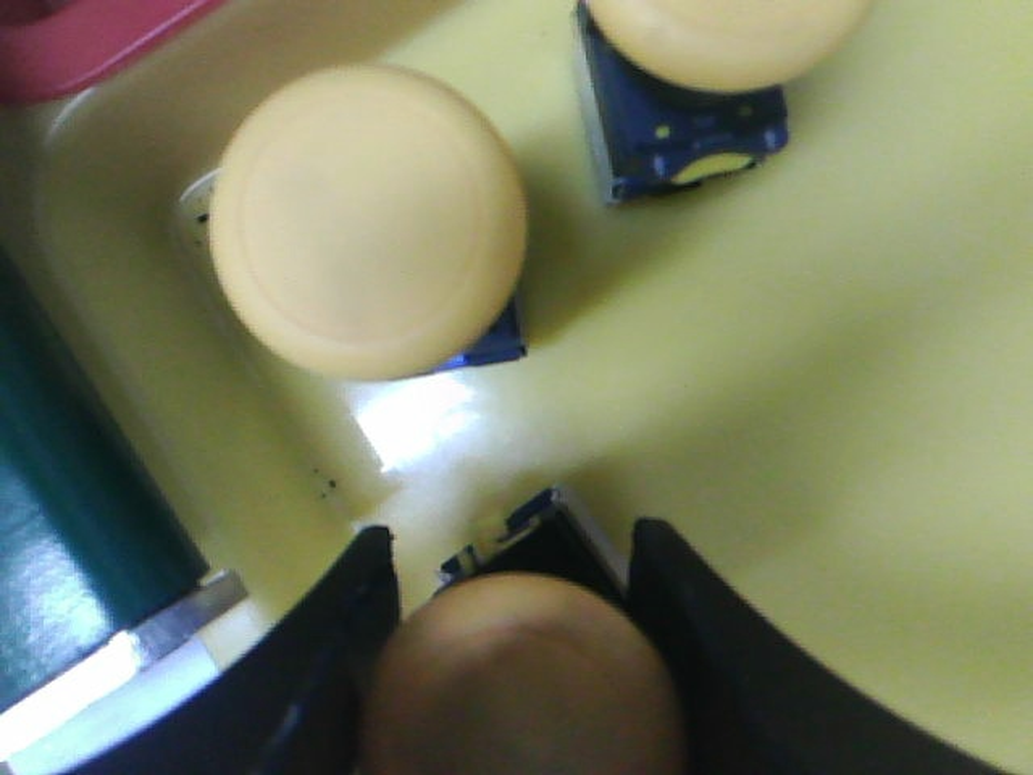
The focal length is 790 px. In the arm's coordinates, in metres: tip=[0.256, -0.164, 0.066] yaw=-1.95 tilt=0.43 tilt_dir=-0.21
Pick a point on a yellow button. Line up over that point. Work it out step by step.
Yellow button: pixel (520, 677)
Going straight down, the gripper lands at: (531, 587)
Offset right in the picture ~ 0.001 m
Offset up in the picture ~ -0.003 m
Picture right, in the arm's axes = (cos(yaw), sin(yaw)) = (cos(-1.95), sin(-1.95)) = (-0.370, -0.929)
Picture up, in the arm's axes = (-sin(yaw), cos(yaw)) = (0.929, -0.370)
Move = offset right * picture right + offset up * picture up = 0.001 * (-0.370, -0.929) + (-0.003) * (0.929, -0.370) = (-0.003, 0.000) m
New position = tip + move = (0.256, -0.164) + (-0.003, 0.000) = (0.253, -0.164) m
Length of the move = sqrt((-0.003)**2 + 0.000**2) = 0.003 m
Lined up already (within 0.02 m)? 0.003 < 0.02, so yes
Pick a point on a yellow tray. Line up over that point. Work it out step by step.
Yellow tray: pixel (840, 406)
Going straight down, the gripper lands at: (531, 587)
Offset right in the picture ~ 0.062 m
Offset up in the picture ~ 0.026 m
Picture right, in the arm's axes = (cos(yaw), sin(yaw)) = (cos(-1.95), sin(-1.95)) = (-0.370, -0.929)
Picture up, in the arm's axes = (-sin(yaw), cos(yaw)) = (0.929, -0.370)
Move = offset right * picture right + offset up * picture up = 0.062 * (-0.370, -0.929) + 0.026 * (0.929, -0.370) = (0.001, -0.067) m
New position = tip + move = (0.256, -0.164) + (0.001, -0.067) = (0.257, -0.231) m
Length of the move = sqrt(0.001**2 + (-0.067)**2) = 0.067 m
Lined up already (within 0.02 m)? 0.067 >= 0.02, so no
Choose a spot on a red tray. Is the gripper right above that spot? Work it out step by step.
Red tray: pixel (79, 34)
Going straight down, the gripper lands at: (531, 587)
Offset right in the picture ~ -0.080 m
Offset up in the picture ~ 0.096 m
Picture right, in the arm's axes = (cos(yaw), sin(yaw)) = (cos(-1.95), sin(-1.95)) = (-0.370, -0.929)
Picture up, in the arm's axes = (-sin(yaw), cos(yaw)) = (0.929, -0.370)
Move = offset right * picture right + offset up * picture up = -0.080 * (-0.370, -0.929) + 0.096 * (0.929, -0.370) = (0.119, 0.039) m
New position = tip + move = (0.256, -0.164) + (0.119, 0.039) = (0.375, -0.125) m
Length of the move = sqrt(0.119**2 + 0.039**2) = 0.125 m
Lined up (within 0.02 m)? 0.125 >= 0.02, so no
